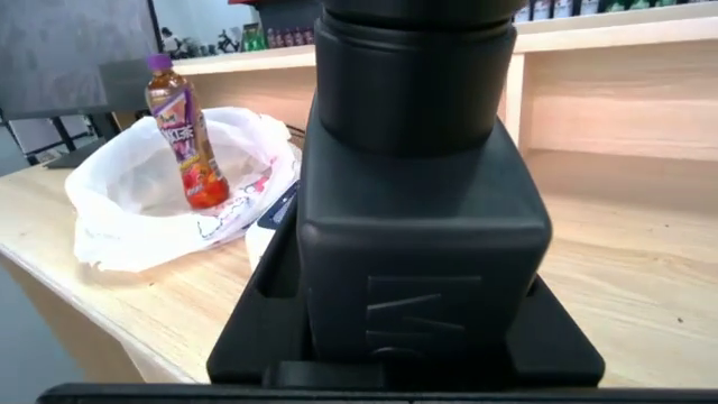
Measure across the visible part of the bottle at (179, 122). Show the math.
Actual size ~ 22.1 cm
Edges: (156, 55), (210, 207)
Size in pixels = sqrt((210 - 156)**2 + (207 - 55)**2) = 161 px
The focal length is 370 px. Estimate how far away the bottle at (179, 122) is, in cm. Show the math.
Depth = focal length * actual size / size in pixels = 370 * 22.1 / 161 = 50.8 cm
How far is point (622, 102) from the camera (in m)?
0.45
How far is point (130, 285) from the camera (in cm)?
40.7
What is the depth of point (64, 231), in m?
0.56
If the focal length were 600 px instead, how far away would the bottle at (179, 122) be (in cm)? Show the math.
Depth = focal length * actual size / size in pixels = 600 * 22.1 / 161 = 82.4 cm
